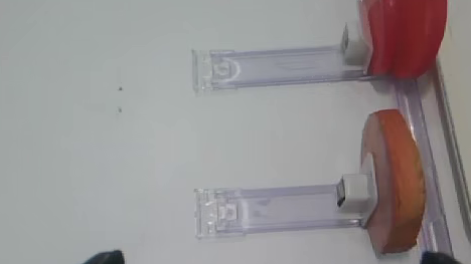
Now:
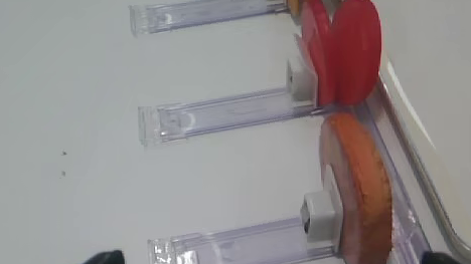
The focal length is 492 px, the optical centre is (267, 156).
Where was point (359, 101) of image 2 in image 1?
[410, 79]
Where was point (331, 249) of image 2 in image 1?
[359, 221]
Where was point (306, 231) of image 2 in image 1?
[339, 205]
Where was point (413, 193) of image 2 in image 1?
[444, 177]
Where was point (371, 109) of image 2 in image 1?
[420, 86]
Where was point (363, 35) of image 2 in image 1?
[428, 18]
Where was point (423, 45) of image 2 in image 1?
out of view
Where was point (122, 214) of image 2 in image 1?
[171, 158]
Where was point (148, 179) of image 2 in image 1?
[197, 126]
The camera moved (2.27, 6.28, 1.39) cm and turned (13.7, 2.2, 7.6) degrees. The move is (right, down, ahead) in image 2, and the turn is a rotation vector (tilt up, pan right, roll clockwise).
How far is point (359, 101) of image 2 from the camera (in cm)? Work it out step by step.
Match in image 1: (410, 79)
Lens distortion: small
With the camera's turn undone = (410, 79) rotated by (-13.7, -2.2, -7.6) degrees = (385, 181)
Shift in y = 181 - 101 = 80 px
Pixels from centre = 181 - 156 = 25 px
Depth = (focal length · move down - pixels from centre · move ahead) / shift = (492 · 6.28 - 25 · 1.39) / 80 = (3089.76 - 34.75) / 80 = 3055.01 / 80 = 38.2 cm
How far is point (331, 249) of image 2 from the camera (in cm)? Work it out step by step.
Match in image 1: (359, 221)
Lens distortion: small
With the camera's turn undone = (359, 221) rotated by (-13.7, -2.2, -7.6) degrees = (361, 333)
Shift in y = 333 - 249 = 84 px
Pixels from centre = 333 - 156 = 177 px
Depth = (focal length · move down - pixels from centre · move ahead) / shift = (492 · 6.28 - 177 · 1.39) / 84 = (3089.76 - 246.03) / 84 = 2843.73 / 84 = 33.9 cm
